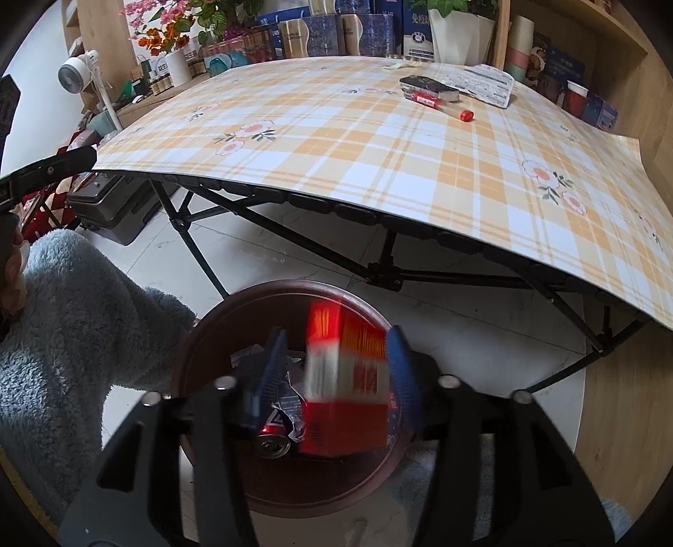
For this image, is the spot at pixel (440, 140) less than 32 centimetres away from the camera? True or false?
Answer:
true
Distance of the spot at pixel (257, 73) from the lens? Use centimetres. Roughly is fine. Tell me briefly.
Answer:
Around 43 centimetres.
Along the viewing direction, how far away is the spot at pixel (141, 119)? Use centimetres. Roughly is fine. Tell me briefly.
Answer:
Roughly 39 centimetres from the viewpoint.
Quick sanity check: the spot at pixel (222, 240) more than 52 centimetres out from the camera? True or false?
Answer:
true
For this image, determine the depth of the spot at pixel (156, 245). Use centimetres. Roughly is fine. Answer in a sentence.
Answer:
The depth is 84 centimetres.
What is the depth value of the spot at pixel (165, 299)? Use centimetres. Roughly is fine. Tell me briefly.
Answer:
Maybe 36 centimetres.
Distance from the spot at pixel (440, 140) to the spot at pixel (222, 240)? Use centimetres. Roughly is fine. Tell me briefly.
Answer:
Around 80 centimetres, point to point.
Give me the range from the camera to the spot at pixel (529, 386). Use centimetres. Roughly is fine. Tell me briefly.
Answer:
Approximately 48 centimetres.
